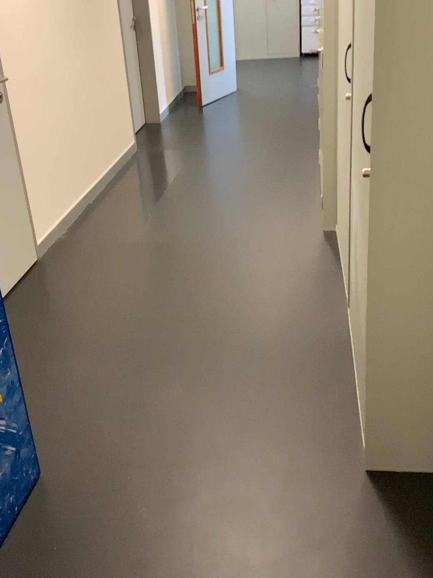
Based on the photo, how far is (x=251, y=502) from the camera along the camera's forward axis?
2.03 meters

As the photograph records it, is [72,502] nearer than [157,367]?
Yes

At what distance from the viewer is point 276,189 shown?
15.2 ft

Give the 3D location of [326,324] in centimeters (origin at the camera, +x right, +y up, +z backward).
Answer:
(49, -15, -296)

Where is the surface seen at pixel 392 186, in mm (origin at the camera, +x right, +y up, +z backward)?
(455, 266, -1710)

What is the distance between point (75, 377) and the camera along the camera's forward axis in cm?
268

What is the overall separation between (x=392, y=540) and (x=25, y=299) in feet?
7.17

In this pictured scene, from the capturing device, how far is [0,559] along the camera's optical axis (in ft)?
6.23

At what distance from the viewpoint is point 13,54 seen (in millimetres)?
3423

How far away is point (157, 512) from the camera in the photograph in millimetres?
2017

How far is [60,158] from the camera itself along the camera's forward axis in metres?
4.10

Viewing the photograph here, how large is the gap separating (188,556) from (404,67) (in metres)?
1.40

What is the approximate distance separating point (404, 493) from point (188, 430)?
746 millimetres

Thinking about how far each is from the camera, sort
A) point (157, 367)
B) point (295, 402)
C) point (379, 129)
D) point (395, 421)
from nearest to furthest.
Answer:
point (379, 129) < point (395, 421) < point (295, 402) < point (157, 367)

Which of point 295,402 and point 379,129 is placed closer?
point 379,129

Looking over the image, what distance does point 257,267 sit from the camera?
11.5ft

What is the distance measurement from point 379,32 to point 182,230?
2607 mm

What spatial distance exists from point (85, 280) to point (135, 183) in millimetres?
1632

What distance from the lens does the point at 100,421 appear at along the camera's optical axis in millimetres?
2422

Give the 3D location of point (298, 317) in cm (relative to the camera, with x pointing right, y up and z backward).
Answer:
(37, -13, -302)

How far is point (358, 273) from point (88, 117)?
3.16 metres

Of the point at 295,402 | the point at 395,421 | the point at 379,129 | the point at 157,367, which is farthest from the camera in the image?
the point at 157,367
